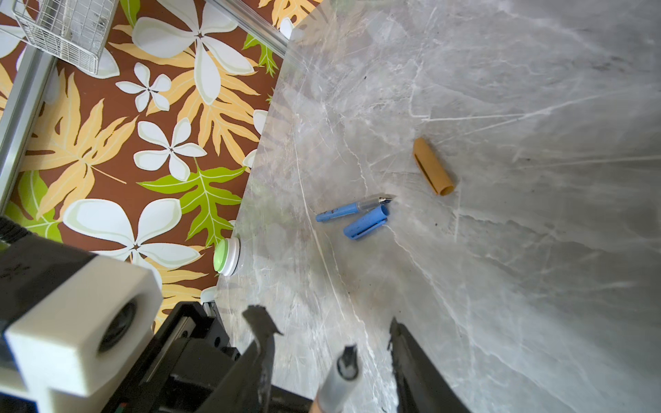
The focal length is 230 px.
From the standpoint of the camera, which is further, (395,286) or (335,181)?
(335,181)

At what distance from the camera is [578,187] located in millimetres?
136

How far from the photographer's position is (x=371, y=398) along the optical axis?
0.205 m

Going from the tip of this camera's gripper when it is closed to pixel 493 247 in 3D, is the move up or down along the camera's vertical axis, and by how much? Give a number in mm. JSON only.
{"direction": "up", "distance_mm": 23}

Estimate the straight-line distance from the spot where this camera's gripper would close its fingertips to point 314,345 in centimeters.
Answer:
21.2

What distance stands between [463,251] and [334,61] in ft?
1.186

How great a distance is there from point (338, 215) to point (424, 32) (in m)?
0.215

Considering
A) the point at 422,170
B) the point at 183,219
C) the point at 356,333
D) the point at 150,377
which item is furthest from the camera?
the point at 183,219

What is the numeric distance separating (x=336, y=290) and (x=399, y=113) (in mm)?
201

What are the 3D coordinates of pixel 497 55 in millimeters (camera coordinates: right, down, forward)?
(137, -115, 190)

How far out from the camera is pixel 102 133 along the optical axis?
49.3 centimetres

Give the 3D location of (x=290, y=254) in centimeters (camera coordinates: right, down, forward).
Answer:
(-6.2, 7.2, 36.5)

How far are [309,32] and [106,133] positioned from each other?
1.594 feet

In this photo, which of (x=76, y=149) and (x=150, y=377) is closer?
(x=150, y=377)

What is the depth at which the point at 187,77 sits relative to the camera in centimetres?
57.0

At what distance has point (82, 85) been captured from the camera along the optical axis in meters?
0.468

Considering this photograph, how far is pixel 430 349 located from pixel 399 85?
25.1 cm

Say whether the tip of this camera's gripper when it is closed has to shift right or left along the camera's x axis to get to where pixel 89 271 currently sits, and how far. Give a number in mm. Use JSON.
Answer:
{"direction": "left", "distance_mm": 81}

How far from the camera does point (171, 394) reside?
0.121 metres

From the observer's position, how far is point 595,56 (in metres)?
0.144

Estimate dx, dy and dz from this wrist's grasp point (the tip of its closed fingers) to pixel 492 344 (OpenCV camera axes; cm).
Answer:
(10.5, 3.3, 5.5)

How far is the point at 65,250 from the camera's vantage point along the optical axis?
0.081 meters

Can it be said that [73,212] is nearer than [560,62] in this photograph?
No

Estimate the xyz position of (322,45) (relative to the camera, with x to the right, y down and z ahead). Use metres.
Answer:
(-0.014, -0.293, 0.455)

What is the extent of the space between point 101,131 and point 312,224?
51.4cm

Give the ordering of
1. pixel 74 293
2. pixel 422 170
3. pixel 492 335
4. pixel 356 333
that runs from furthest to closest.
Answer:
pixel 356 333
pixel 422 170
pixel 492 335
pixel 74 293

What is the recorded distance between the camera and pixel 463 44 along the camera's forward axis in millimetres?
216
